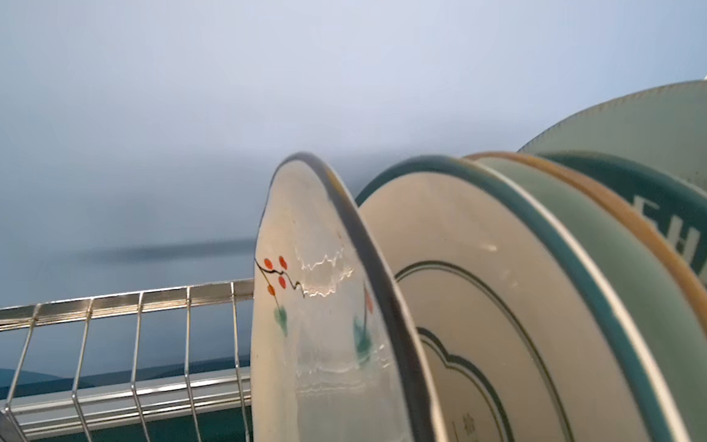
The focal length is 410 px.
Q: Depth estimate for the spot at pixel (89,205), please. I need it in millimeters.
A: Roughly 336 mm.
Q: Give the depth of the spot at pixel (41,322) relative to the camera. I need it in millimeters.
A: 219 mm, roughly.
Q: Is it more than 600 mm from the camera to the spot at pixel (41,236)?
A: No
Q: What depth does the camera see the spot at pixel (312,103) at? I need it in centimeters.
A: Estimated at 32.2 cm.
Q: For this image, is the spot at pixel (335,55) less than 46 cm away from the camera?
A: Yes
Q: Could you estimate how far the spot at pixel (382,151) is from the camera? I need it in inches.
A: 14.2 in, roughly.
